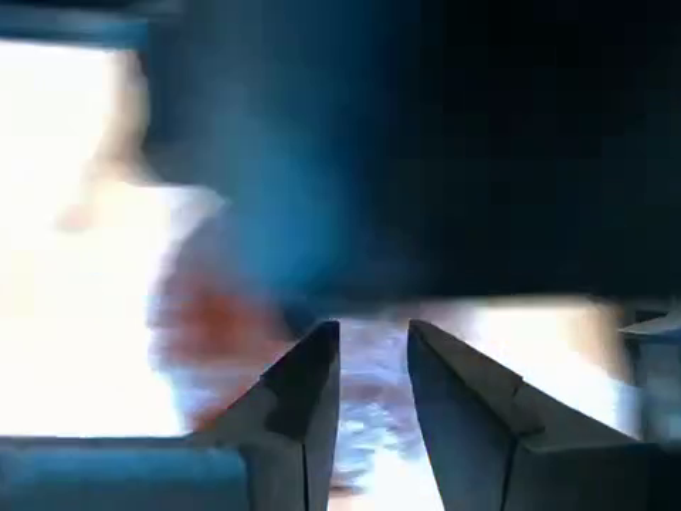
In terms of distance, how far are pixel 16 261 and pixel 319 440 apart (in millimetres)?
203

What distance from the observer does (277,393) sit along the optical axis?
0.225ft

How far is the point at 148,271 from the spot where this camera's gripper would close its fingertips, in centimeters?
14.8

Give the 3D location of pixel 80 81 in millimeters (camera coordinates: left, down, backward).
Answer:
(142, -94, -246)

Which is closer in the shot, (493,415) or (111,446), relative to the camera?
(111,446)

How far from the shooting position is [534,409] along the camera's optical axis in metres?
0.065

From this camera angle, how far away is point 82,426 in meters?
0.190

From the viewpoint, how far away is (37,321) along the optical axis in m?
0.201

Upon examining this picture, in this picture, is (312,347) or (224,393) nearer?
(312,347)

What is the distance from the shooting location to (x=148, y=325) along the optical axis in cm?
20.9

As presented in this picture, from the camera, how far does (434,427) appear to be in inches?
3.43

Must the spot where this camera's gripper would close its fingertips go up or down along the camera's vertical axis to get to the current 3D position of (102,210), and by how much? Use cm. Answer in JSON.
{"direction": "up", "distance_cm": 4.2}

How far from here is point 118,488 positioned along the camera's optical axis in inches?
1.38

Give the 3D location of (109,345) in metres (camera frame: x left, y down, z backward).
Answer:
(0.104, 0.041, -0.203)

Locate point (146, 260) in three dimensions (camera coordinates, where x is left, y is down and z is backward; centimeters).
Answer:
(9.4, 0.2, -22.0)

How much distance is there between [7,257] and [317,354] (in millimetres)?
194

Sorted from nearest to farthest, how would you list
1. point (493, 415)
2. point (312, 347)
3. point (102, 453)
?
point (102, 453)
point (493, 415)
point (312, 347)

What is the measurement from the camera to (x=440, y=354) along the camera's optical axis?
85 mm

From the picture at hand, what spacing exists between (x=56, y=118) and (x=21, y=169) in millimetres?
33

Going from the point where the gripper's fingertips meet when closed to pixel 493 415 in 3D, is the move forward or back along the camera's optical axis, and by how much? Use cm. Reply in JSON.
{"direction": "back", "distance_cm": 4.6}

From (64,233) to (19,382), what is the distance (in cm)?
7.0

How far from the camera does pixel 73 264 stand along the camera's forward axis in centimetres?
21.2

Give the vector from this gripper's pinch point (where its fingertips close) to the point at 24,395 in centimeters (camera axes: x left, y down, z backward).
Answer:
(14.2, 3.9, -8.0)

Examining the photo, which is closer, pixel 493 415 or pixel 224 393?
pixel 493 415

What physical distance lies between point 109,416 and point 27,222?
10.1cm

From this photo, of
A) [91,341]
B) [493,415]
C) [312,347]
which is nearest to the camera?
[493,415]

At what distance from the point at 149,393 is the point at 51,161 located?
12.8 centimetres
